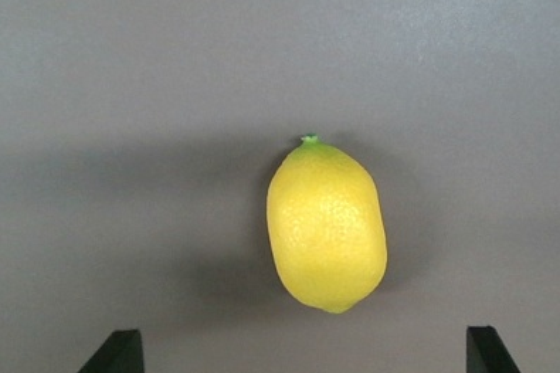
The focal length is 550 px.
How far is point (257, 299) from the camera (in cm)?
32.6
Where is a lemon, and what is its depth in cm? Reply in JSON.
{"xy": [326, 226], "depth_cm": 26.0}
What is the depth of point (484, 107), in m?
0.311
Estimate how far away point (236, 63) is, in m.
0.310
